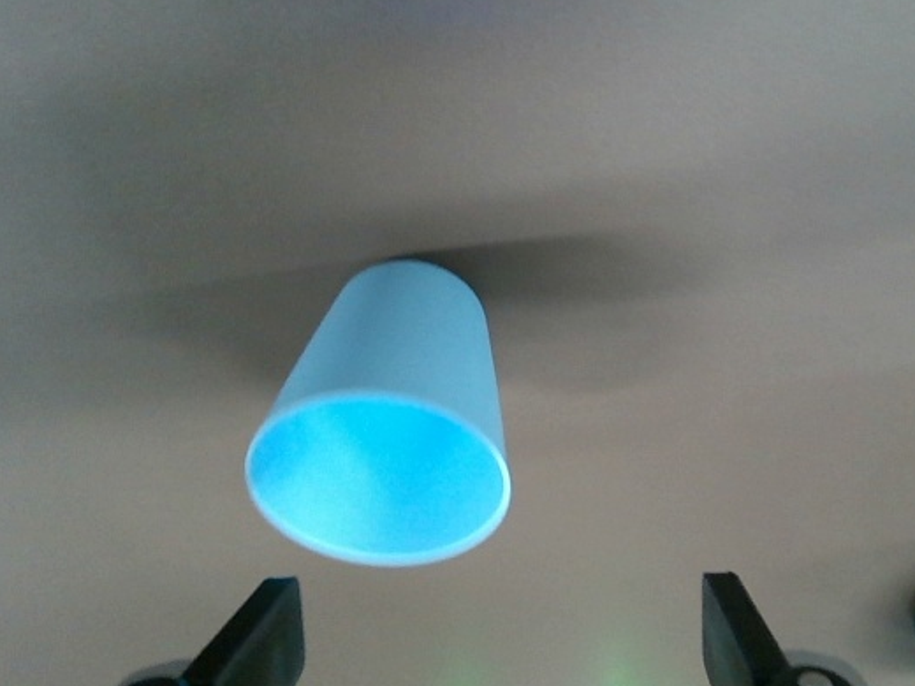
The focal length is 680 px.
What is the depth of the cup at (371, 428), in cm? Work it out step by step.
Physical size ≈ 9.7 cm
Edge pixels: (353, 280), (388, 566)
Size in pixels = sqrt((388 - 353)^2 + (566 - 280)^2) = 288 px
Depth = focal length * physical size / size in pixels = 680 * 9.7 / 288 = 22.9 cm
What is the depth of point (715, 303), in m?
0.259
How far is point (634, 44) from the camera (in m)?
0.198
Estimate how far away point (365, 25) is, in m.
0.192
